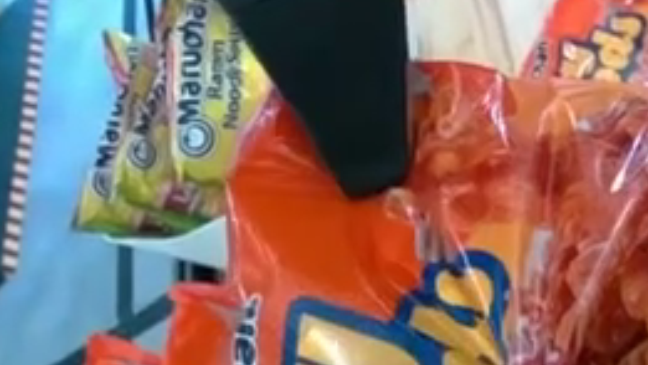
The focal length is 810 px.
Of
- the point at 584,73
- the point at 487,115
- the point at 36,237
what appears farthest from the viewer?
the point at 36,237

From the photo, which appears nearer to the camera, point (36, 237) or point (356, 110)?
point (356, 110)

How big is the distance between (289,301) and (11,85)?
11.976 ft

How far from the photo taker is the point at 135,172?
0.480m

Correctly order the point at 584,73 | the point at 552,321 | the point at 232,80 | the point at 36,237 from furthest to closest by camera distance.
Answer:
the point at 36,237 > the point at 232,80 > the point at 584,73 > the point at 552,321

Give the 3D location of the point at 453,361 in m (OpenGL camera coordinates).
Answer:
(0.018, -0.025, -0.110)

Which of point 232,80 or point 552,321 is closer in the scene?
point 552,321

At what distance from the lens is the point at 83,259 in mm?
2570

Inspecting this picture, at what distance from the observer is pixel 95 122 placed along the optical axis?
2.878 m

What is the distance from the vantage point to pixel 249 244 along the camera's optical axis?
0.456 feet

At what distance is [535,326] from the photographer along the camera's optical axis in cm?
9.8

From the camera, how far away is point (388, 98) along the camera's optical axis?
0.134 m

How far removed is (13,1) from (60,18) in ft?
1.762

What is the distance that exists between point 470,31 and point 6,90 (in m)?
3.377

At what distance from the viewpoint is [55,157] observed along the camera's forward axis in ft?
9.844

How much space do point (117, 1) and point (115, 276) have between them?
1.182m

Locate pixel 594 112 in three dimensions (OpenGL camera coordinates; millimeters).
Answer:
(39, 10, -114)

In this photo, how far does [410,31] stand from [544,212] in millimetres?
425

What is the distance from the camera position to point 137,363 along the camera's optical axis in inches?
16.26

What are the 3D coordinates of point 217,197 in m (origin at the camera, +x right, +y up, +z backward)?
(-0.059, -0.010, -0.479)

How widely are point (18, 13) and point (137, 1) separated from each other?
3.481 ft

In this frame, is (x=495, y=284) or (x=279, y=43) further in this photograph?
(x=279, y=43)

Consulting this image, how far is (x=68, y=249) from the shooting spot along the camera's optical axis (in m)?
2.678
